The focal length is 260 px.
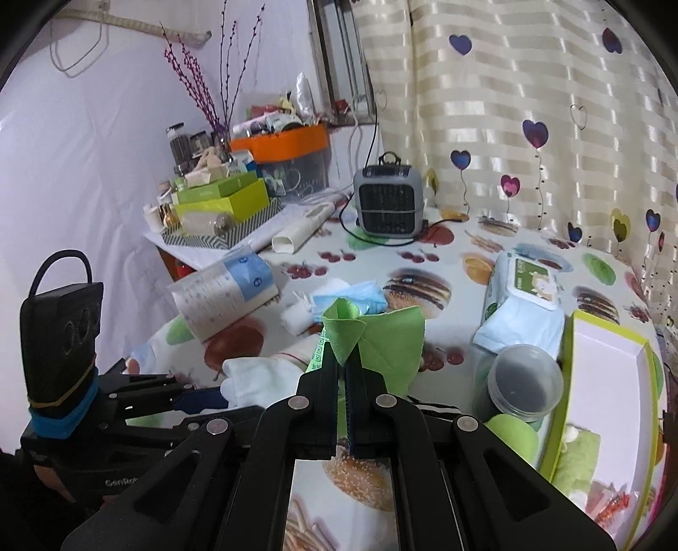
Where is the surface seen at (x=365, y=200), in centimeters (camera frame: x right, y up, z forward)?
(4.8, 14.4, 43.2)

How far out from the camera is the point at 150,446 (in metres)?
0.090

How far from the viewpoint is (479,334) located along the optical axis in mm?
231

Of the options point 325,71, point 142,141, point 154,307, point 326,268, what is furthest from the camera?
point 154,307

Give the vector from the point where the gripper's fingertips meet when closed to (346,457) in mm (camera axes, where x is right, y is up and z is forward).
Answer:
(7, -112, 59)

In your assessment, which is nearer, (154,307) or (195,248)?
(195,248)

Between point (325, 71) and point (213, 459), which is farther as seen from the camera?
point (325, 71)

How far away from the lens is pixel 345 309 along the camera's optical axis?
0.127 metres

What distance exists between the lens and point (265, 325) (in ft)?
1.104

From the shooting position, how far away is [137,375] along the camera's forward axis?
0.157 meters

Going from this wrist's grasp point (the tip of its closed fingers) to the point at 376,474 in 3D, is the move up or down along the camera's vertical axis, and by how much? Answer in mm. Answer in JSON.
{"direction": "down", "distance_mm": 120}

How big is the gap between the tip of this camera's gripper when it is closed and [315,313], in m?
0.173

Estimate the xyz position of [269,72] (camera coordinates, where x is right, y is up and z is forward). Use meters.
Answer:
(-0.230, 0.721, 0.647)

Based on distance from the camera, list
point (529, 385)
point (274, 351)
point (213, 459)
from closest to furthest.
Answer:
point (213, 459) < point (529, 385) < point (274, 351)

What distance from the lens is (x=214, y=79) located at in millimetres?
675

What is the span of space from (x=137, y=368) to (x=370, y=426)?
389 mm

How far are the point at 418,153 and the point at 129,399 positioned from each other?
0.664 m

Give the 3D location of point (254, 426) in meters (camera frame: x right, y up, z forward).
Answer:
(-0.026, -0.045, 0.071)

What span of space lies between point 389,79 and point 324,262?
42.8 cm

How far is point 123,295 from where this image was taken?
2.762ft

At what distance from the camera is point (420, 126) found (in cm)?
50.2

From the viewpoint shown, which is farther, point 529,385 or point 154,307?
point 154,307

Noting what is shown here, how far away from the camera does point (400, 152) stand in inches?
21.59

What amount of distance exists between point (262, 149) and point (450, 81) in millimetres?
505

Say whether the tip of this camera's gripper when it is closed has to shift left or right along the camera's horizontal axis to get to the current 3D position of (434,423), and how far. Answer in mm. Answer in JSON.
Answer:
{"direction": "right", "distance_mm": 30}

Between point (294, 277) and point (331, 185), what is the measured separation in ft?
1.650

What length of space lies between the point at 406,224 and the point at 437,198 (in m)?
0.219
